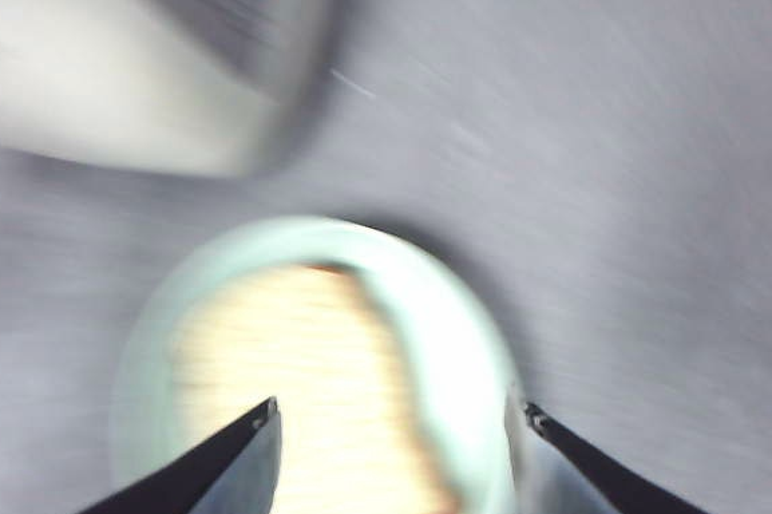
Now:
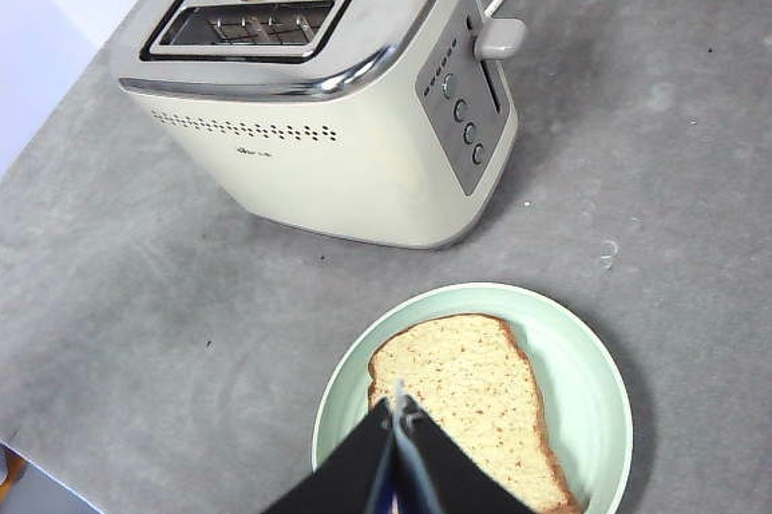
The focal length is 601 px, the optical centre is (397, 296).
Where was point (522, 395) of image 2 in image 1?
[377, 374]
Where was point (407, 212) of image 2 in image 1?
[175, 136]
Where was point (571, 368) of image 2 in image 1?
[433, 323]
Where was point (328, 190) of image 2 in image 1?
[50, 119]
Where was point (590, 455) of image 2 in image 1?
[465, 438]
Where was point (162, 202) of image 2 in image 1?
out of view
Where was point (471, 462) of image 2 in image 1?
on the gripper
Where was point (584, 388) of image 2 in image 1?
[450, 348]
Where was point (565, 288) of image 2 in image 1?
[416, 208]
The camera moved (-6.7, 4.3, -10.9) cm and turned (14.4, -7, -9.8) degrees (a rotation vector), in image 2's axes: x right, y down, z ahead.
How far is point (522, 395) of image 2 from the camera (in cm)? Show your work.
Match in image 1: (377, 374)
Lens distortion: small
Without the rotation = (377, 374) rotated by (-14.4, 7, 9.8) degrees = (424, 538)
Shift in y = 538 − 395 = 143 px
Pixels from centre = 538 − 296 = 242 px
Depth = (focal length × move down − pixels from centre × move ahead) ÷ shift = (601 × 4.3 − 242 × (-10.9)) ÷ 143 = (2584.3 − (-2637.8)) ÷ 143 = 5222.1 ÷ 143 = 36.5 cm
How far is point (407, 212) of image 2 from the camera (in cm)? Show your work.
Match in image 1: (175, 136)
Lens distortion: small
Without the rotation = (175, 136) rotated by (-14.4, 7, 9.8) degrees = (278, 266)
Shift in x = 278 − 407 = -129 px
Pixels from centre = 278 − 397 = -119 px
Depth = (focal length × move right − pixels from centre × move ahead) ÷ shift = (601 × (-6.7) − (-119) × (-10.9)) ÷ (-129) = (-4026.7 − 1297.1) ÷ (-129) = -5323.8 ÷ (-129) = 41.3 cm
